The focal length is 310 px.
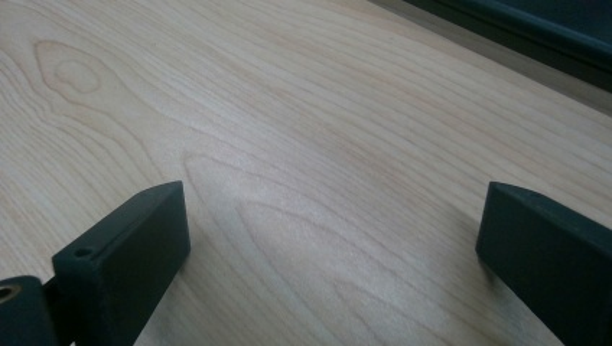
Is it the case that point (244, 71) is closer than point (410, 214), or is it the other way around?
point (410, 214)

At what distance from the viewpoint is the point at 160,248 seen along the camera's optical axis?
6.2 cm

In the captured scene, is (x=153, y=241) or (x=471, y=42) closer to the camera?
(x=153, y=241)

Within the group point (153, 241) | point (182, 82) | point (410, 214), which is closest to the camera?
point (153, 241)

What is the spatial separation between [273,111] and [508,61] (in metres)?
0.082

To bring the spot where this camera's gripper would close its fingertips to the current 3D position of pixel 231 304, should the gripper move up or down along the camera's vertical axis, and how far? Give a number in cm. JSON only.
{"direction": "down", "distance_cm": 2.5}

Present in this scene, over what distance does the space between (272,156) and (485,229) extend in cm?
5.8

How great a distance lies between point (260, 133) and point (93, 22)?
0.094 m

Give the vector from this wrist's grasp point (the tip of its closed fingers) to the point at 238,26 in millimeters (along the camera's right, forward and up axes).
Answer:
(-34, 8, 63)

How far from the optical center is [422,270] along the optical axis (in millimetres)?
76

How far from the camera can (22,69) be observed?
4.56 inches

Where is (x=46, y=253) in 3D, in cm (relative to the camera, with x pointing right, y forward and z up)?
(-7.0, 8.4, -2.2)

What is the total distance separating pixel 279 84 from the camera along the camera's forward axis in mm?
105

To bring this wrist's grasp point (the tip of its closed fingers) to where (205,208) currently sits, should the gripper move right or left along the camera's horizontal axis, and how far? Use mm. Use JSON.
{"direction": "left", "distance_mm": 36}

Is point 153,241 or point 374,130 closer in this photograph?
point 153,241

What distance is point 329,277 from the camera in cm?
7.6

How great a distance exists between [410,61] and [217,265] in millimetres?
90

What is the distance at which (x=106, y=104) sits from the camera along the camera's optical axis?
0.348 feet

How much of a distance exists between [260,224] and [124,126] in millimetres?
58

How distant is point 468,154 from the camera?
90 millimetres

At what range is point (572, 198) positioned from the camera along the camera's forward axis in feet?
0.273

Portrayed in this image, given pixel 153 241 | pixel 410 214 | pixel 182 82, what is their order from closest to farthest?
pixel 153 241
pixel 410 214
pixel 182 82

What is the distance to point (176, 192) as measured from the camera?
0.223ft

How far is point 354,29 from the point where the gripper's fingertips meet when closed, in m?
0.061

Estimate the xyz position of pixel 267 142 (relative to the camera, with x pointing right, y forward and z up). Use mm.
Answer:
(-11, 95, 9)

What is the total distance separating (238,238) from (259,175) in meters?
0.019

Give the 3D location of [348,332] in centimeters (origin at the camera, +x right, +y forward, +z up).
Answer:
(1.0, 7.1, -3.6)
